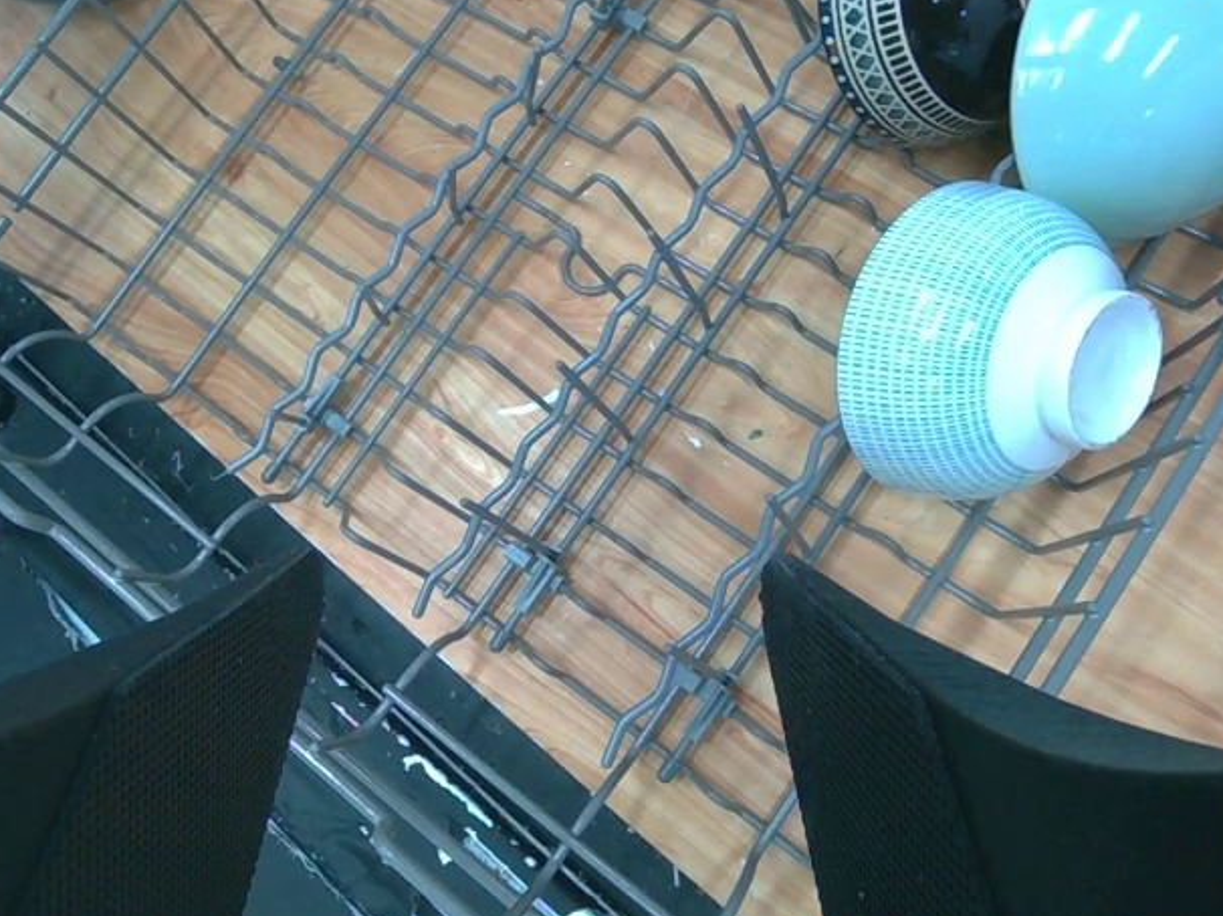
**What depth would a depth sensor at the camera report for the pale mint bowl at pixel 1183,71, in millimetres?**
263 millimetres

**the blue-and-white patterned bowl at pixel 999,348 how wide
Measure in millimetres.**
96 millimetres

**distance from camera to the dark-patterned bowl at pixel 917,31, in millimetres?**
298 millimetres

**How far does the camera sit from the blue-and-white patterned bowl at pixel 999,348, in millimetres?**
255 millimetres

